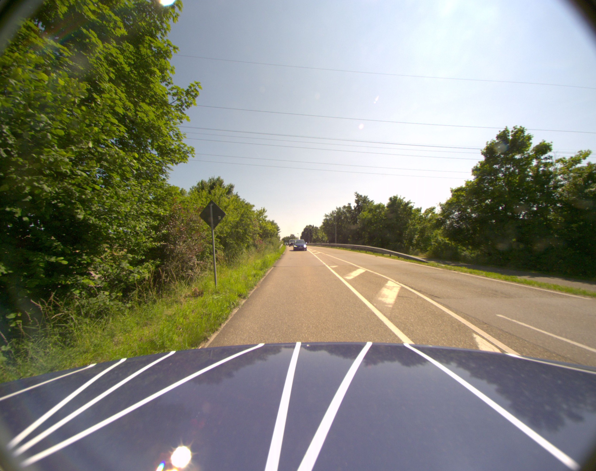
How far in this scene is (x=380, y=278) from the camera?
28.0 ft

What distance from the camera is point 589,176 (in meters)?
10.4

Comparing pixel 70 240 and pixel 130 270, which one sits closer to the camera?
pixel 70 240

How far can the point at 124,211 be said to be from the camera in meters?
3.61

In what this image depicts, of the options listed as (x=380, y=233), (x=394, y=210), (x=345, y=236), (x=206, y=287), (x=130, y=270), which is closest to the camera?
(x=130, y=270)

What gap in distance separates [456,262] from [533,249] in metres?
4.45

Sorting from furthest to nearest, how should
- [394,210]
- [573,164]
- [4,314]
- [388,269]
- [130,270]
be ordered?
[394,210]
[573,164]
[388,269]
[130,270]
[4,314]

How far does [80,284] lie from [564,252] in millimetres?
22022

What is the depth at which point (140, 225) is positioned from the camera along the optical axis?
17.5 feet

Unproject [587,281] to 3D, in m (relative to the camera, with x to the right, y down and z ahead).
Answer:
(12.74, 1.93, 9.23)

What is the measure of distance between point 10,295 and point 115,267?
2.40 m

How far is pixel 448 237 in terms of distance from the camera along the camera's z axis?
18.6 m

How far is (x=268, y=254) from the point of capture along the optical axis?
20788 mm

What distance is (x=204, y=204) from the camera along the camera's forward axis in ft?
37.0

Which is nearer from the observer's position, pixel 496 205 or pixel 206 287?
pixel 206 287

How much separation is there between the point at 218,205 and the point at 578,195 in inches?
752

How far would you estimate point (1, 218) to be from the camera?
2.48m

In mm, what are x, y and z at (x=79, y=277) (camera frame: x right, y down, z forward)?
(-3917, 714, 3731)

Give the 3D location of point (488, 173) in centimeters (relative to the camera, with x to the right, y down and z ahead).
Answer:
(1304, -441, 1442)

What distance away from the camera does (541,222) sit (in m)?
13.0

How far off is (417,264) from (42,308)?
14354mm

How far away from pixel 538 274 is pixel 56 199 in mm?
17950

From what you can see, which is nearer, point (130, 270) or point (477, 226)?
point (130, 270)
